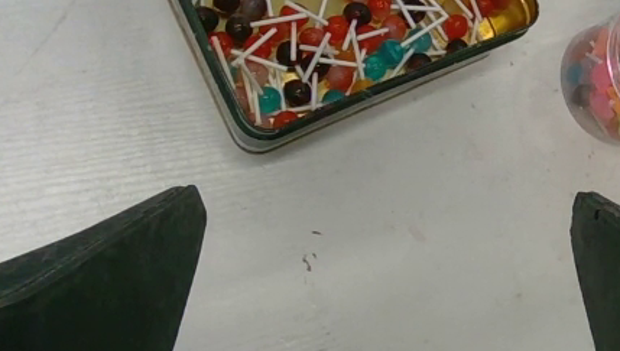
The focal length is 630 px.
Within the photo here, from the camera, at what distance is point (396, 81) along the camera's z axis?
0.300m

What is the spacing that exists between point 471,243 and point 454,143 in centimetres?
5.8

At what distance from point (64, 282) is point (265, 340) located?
234 millimetres

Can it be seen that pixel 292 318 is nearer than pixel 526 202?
Yes

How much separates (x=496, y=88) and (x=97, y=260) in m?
0.303

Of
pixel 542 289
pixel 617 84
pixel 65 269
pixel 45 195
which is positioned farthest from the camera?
pixel 542 289

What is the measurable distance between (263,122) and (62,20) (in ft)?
0.357

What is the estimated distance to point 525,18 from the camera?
1.063 ft

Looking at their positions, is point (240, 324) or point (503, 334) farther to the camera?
point (503, 334)

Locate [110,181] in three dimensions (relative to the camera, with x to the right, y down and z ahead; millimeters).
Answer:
(-94, 2, 318)

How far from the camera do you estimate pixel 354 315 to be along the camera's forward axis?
33.2cm

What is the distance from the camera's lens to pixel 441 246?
1.136 feet

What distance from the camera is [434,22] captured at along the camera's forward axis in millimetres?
335

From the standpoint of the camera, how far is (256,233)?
12.91 inches

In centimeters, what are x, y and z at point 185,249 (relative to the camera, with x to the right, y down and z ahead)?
(-2.7, 1.6, 14.6)

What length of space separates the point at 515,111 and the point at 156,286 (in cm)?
28.7

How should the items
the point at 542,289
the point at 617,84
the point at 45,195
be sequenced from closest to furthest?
the point at 45,195
the point at 617,84
the point at 542,289

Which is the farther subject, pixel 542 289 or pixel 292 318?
pixel 542 289

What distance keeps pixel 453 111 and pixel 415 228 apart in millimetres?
72

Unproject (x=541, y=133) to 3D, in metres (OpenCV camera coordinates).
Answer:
(0.142, -0.025, 0.368)

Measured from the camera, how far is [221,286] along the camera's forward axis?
0.322 metres

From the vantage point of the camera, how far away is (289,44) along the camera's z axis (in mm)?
326

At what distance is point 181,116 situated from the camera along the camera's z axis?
328mm
